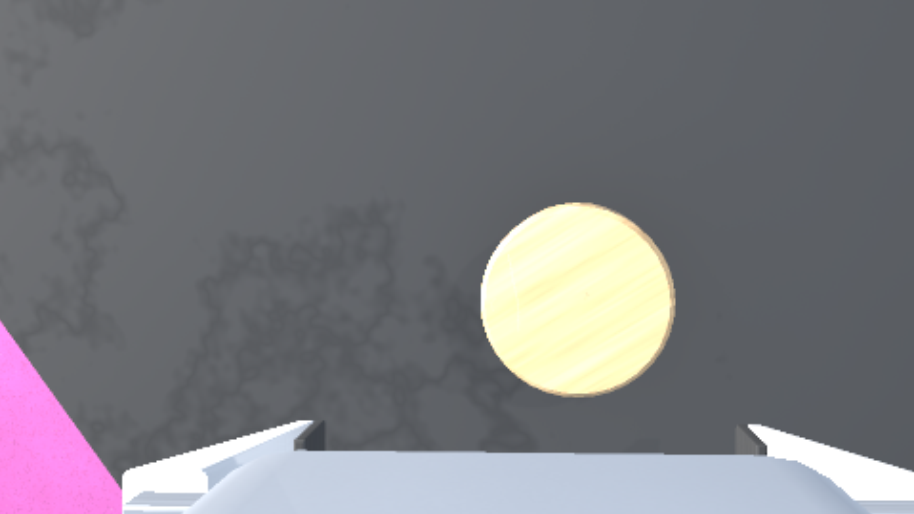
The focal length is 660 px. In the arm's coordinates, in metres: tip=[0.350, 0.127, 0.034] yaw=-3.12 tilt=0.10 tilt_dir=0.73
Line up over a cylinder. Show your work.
Cylinder: at (577, 300)
Going straight down, the gripper lands at: (539, 393)
Offset right in the picture ≈ 0.010 m
Offset up in the picture ≈ 0.031 m
Picture right, in the arm's axes = (cos(yaw), sin(yaw)) = (cos(-3.12), sin(-3.12)) = (-1.000, -0.022)
Picture up, in the arm's axes = (-sin(yaw), cos(yaw)) = (0.022, -1.000)
Move = offset right · picture right + offset up · picture up = 0.010 · (-1.000, -0.022) + 0.031 · (0.022, -1.000) = (-0.009, -0.031) m
New position = tip + move = (0.350, 0.127) + (-0.009, -0.031) = (0.341, 0.096) m
Length of the move = √((-0.009)² + (-0.031)²) = 0.032 m
Lined up already (within 0.02 m)? 0.032 ≥ 0.02, so no
